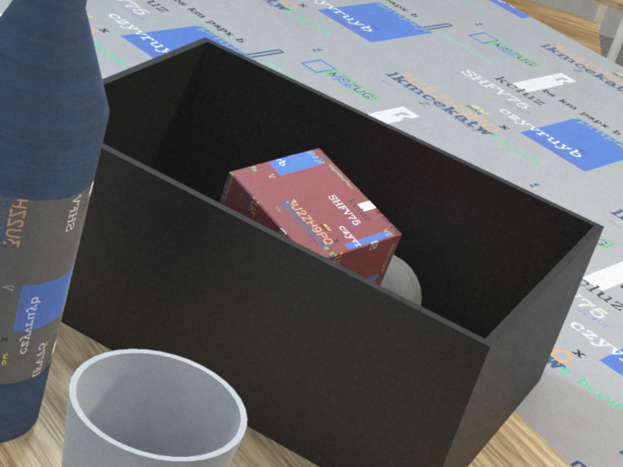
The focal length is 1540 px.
Need to know the nearer one: the surface at (204, 140) or the surface at (149, 211). Tell me briefly.
The surface at (149, 211), I think.
Which sits in front relative to the camera, the surface at (190, 258) or the surface at (197, 109)? Tell me briefly.
The surface at (190, 258) is the nearer one.
what is distance of the surface at (186, 284) to the camera
Tell me briefly.
The camera is 87cm from the surface at (186, 284).
Depth estimate for the surface at (508, 282), please. Tell me briefly.
Roughly 100cm from the viewpoint.
The surface at (119, 172) is how far from the camera? Tell me briefly.
Its depth is about 87cm.
The surface at (149, 211) and the surface at (190, 258): distance? Tell me briefly.
I'd say 3cm.
